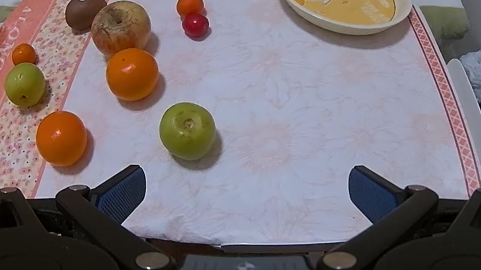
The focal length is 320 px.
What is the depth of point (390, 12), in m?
0.412
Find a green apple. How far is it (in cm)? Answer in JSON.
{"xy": [187, 125], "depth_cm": 27.4}
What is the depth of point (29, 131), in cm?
31.7
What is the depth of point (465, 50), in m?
0.832
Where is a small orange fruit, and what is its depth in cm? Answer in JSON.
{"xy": [189, 4], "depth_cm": 39.4}
